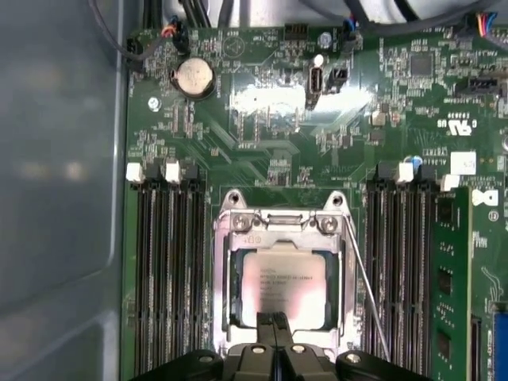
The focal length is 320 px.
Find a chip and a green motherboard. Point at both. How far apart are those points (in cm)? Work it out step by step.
Chip: pixel (421, 63), depth ≈ 16.8 cm
Green motherboard: pixel (252, 138), depth ≈ 17.3 cm
Offset across the image ≈ 9.9 cm
Depth offset = 17.3 - 16.8 = 0.5 cm
Distance = sqrt(offset across the image^2 + depth offset^2) = sqrt(9.9^2 + 0.5^2) = 9.9 cm
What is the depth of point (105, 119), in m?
0.162
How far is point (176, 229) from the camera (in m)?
0.171
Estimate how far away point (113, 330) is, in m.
0.173
